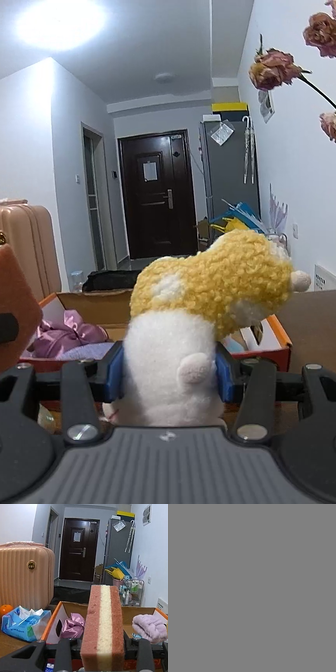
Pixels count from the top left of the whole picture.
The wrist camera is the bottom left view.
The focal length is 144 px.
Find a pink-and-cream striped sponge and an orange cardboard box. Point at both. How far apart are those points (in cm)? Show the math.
Pink-and-cream striped sponge: pixel (103, 622), depth ≈ 11.4 cm
Orange cardboard box: pixel (52, 622), depth ≈ 31.0 cm
Offset across the image ≈ 12.5 cm
Depth offset = 31.0 - 11.4 = 19.6 cm
Distance = √(offset across the image² + depth offset²) = √(12.5² + 19.6²) = 23.2 cm
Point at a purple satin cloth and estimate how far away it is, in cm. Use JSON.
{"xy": [73, 624], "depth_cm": 32.8}
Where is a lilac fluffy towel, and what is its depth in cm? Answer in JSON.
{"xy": [149, 624], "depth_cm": 33.7}
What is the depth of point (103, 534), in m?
4.423
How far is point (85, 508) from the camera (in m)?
4.055
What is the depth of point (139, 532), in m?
2.446
